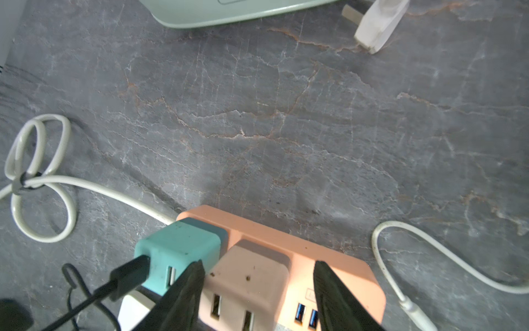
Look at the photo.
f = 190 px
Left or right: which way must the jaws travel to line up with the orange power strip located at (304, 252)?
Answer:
right
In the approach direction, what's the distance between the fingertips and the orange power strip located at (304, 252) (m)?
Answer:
0.024 m
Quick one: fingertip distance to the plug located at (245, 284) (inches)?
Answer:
0.4 in
